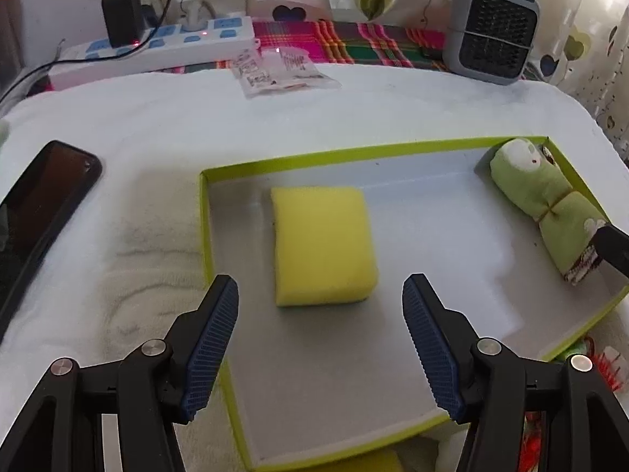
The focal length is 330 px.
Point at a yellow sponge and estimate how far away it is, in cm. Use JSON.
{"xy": [324, 247], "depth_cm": 15.6}
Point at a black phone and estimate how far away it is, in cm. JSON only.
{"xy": [43, 199], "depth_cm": 17.1}
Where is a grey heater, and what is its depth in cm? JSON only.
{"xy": [493, 19], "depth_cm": 31.2}
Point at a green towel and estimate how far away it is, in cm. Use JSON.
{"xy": [526, 171], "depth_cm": 20.1}
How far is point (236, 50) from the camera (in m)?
0.33
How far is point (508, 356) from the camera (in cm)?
6.7
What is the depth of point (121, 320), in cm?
14.9
